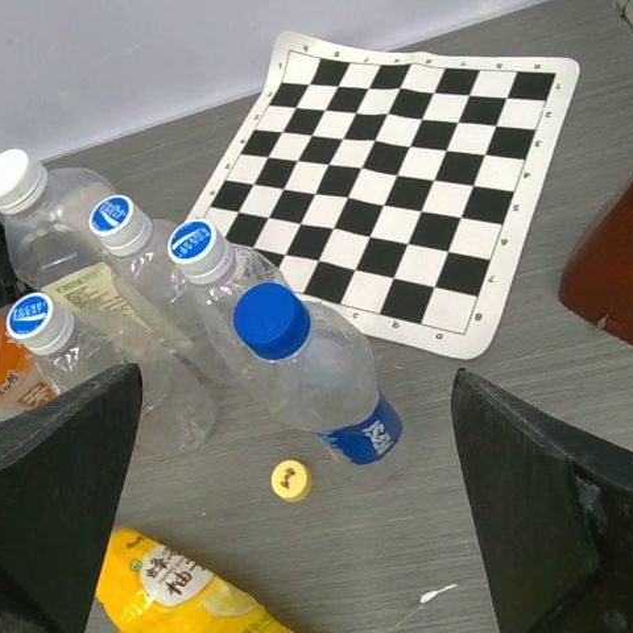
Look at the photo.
Input: Ranked by vertical place in the image, with rank 1 nearest the top edge, which of the yellow bottle seen at column 162, row 596 or the blue cap seen at column 271, row 313 has the lower-numbered rank?
a. the yellow bottle b. the blue cap
Output: b
Input: Starting at the yellow bottle seen at column 162, row 596 and applying the offset to the blue cap seen at column 271, row 313 twice, on which side of the blue cap seen at column 271, row 313 do you land, right or left?
a. right b. left
Output: a
Input: For a vector drawn from the yellow bottle seen at column 162, row 596 to the yellow cap seen at column 290, row 482 in image coordinates, does its horizontal component point right or left?
a. right b. left
Output: a
Input: Sweeping your gaze up the frame from its lower edge, which would you notice first, the yellow bottle seen at column 162, row 596 or the blue cap seen at column 271, row 313?
a. the blue cap b. the yellow bottle
Output: b
